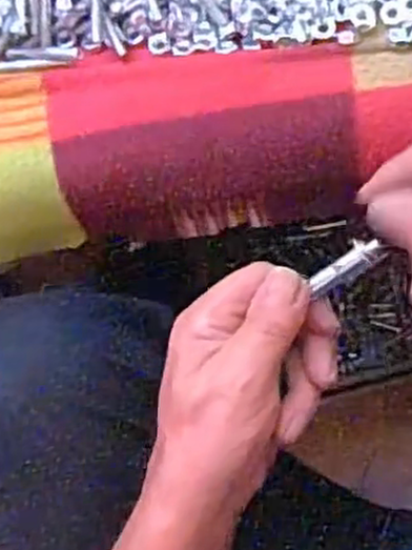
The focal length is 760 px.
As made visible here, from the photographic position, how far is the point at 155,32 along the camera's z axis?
1.504 ft

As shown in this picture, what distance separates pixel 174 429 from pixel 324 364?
8.1cm

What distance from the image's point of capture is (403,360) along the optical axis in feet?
2.485

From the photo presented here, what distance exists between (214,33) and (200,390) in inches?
8.51

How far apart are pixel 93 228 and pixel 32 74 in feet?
0.326

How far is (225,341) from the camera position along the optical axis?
369mm

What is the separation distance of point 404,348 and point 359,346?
0.045 m

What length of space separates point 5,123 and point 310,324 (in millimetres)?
230

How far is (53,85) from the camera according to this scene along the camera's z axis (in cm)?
46.0

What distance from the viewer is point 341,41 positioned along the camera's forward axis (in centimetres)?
43.6

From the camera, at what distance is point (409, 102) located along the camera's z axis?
0.427 m

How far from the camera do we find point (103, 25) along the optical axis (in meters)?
0.454

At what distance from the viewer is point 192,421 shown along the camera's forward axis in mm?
357

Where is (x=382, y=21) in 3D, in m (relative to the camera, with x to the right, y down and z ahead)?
(0.101, -0.143, 0.435)

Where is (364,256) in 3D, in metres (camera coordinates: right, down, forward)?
(0.076, -0.009, 0.358)

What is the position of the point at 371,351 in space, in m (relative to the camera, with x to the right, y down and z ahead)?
(0.169, 0.079, 0.757)

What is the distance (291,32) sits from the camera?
43.8 cm

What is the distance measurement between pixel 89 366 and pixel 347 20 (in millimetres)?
289
